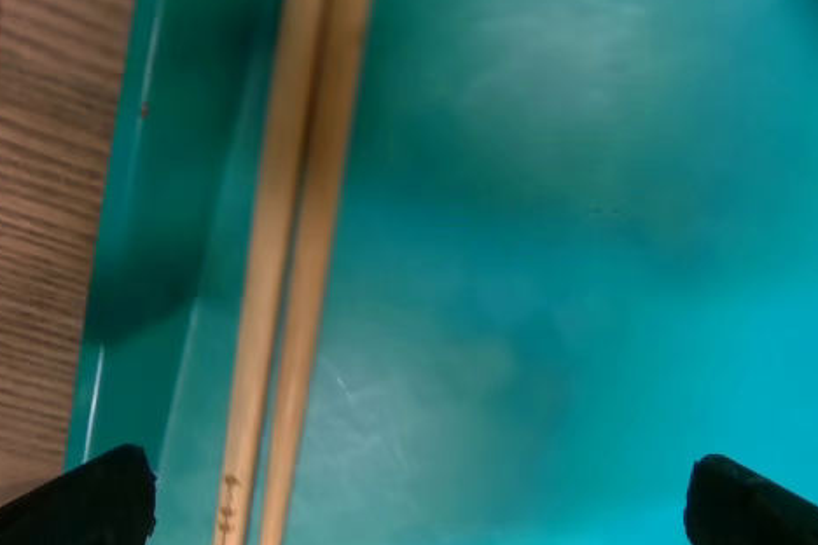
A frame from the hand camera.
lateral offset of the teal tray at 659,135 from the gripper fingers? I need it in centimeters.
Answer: Right 5.1 cm
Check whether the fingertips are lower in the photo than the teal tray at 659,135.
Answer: Yes
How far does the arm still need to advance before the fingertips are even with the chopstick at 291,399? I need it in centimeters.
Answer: About 3.7 cm
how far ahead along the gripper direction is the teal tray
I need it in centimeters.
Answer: About 5.0 cm
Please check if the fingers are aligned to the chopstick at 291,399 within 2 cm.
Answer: No
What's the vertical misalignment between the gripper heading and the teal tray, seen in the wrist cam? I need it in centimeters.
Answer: Up 4.7 cm
